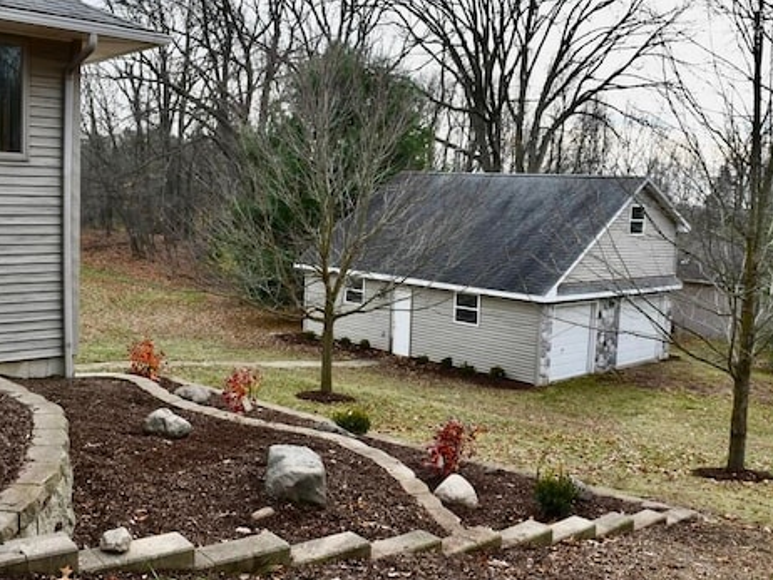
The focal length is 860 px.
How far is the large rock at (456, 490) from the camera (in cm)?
718.4
